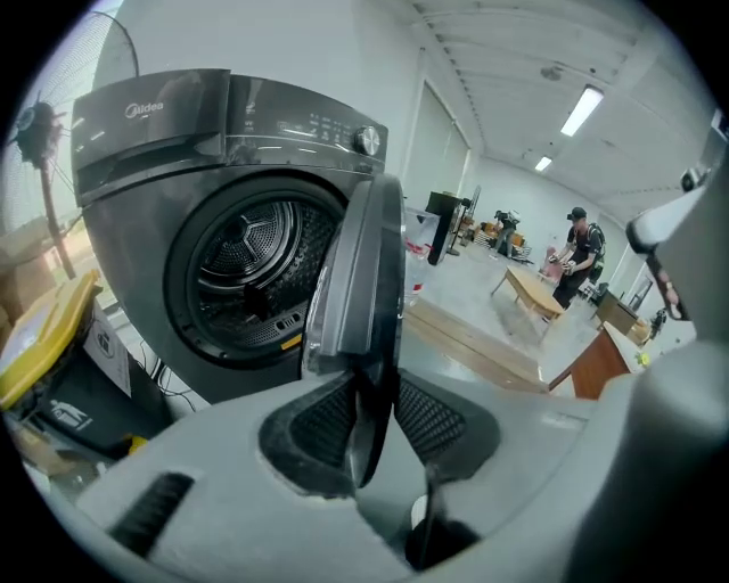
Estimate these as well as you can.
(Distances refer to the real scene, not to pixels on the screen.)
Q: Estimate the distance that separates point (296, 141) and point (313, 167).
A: roughly 5.5 cm
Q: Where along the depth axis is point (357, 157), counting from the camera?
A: roughly 32.4 cm
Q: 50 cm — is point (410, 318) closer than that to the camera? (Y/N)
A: N
